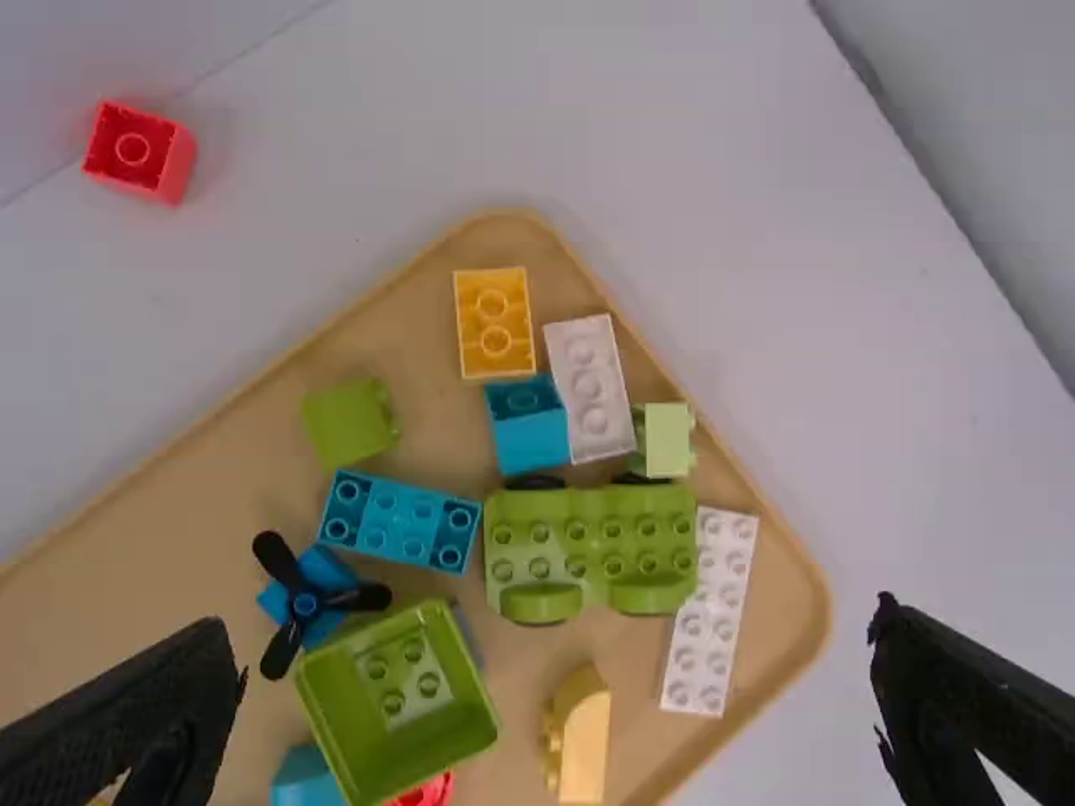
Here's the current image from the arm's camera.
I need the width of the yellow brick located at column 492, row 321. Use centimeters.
The yellow brick located at column 492, row 321: about 3.3 centimeters.
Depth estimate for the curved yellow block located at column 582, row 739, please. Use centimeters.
It's 27.9 centimeters away.
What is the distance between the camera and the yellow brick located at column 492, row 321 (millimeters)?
I'd say 290 millimeters.
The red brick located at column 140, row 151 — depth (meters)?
It's about 0.280 meters away.
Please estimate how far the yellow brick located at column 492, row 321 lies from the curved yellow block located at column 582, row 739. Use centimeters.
approx 18.5 centimeters
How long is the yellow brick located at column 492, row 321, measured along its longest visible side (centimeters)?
5.1 centimeters, roughly.
